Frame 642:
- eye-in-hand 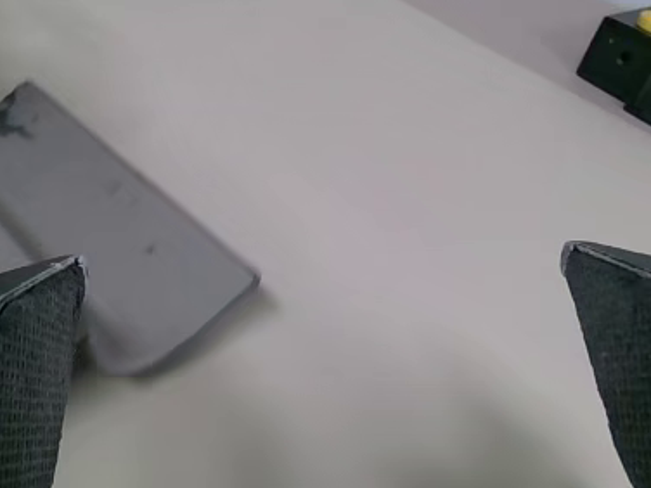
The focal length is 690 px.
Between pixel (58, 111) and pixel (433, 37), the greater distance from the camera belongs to pixel (433, 37).
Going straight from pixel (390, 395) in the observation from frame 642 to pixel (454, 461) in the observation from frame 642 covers 26 millimeters.
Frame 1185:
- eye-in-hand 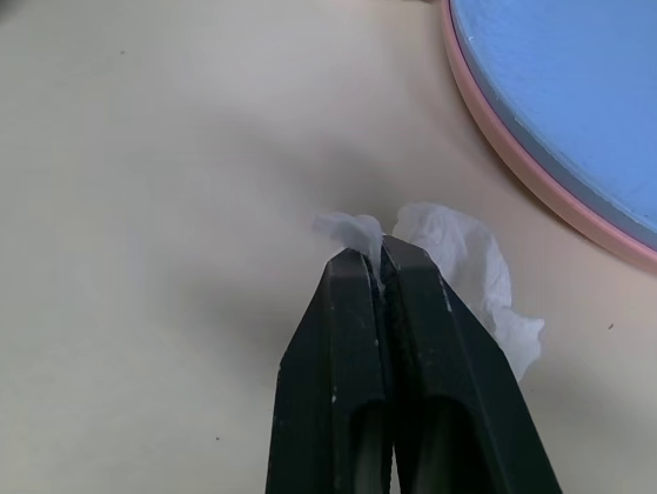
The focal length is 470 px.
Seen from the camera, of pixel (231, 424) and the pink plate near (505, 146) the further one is the pink plate near (505, 146).
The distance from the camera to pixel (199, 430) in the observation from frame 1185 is 120 millimeters.
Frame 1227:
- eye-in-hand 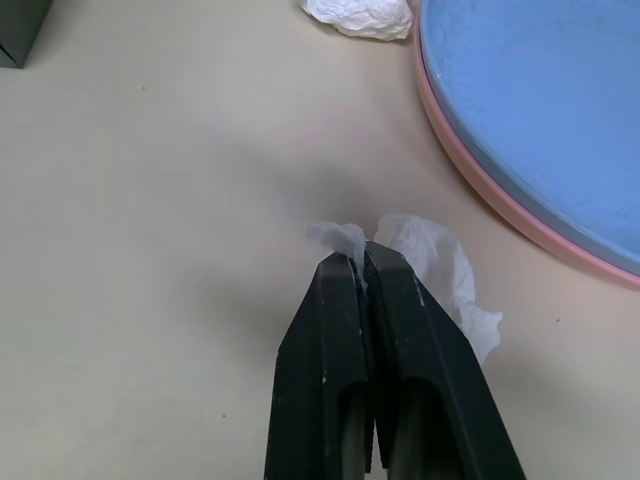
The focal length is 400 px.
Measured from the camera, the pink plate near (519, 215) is 132 millimeters away.
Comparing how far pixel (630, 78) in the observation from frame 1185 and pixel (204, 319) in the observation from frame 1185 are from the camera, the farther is pixel (630, 78) in the observation from frame 1185.
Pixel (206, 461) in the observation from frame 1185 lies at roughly 117 millimeters from the camera.
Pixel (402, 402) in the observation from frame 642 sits 209 millimeters from the camera.
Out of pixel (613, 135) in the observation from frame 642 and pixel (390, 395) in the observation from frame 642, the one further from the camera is pixel (613, 135) in the observation from frame 642.
